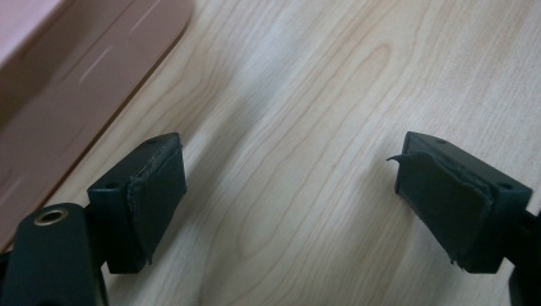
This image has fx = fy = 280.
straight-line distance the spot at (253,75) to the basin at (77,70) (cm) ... 6.2
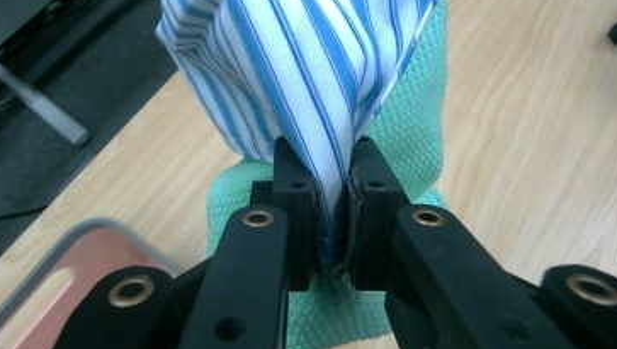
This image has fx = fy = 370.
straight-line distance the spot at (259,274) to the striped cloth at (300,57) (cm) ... 5.4
